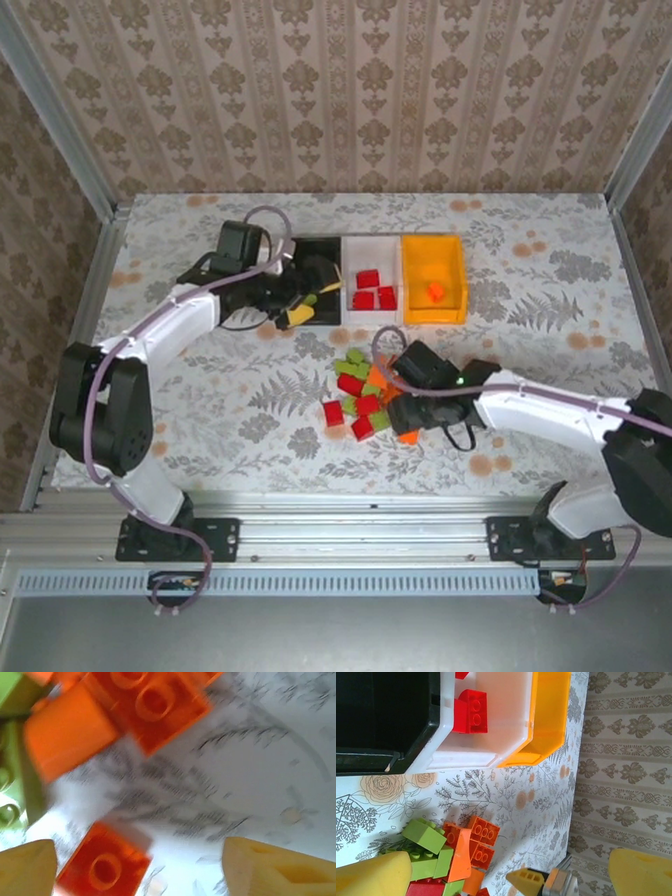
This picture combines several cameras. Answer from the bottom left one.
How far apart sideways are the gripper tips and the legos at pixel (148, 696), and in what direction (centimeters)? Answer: right: 0.4
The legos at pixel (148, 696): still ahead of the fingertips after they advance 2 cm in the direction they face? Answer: yes
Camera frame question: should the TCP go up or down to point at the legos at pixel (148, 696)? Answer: up
